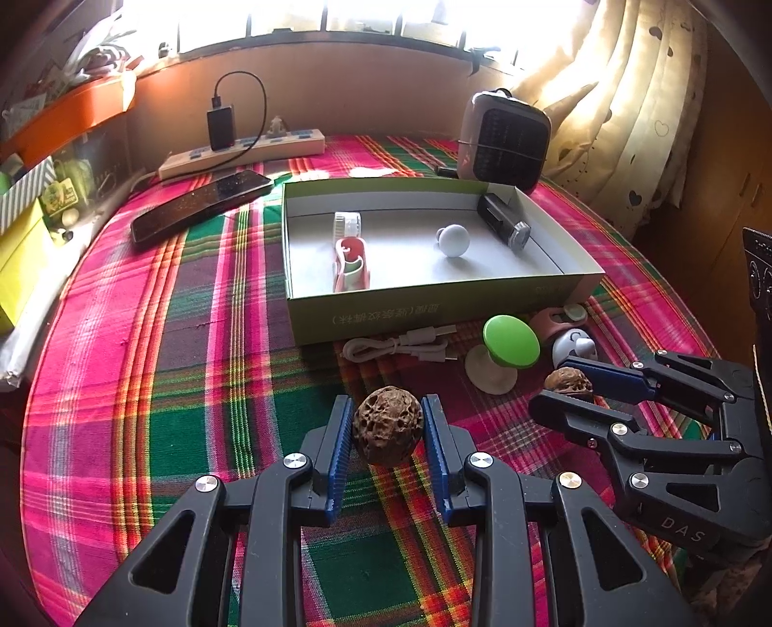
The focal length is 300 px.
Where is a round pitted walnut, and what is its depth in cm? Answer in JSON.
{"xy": [387, 427], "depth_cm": 10.0}
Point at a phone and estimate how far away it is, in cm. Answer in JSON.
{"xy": [159, 223], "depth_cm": 21.5}
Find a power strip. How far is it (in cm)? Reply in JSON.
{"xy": [293, 144], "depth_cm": 35.0}
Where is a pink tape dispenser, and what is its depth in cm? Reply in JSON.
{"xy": [550, 320], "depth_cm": 16.9}
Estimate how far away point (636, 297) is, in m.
0.248
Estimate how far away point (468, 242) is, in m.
0.221
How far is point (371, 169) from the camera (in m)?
0.343
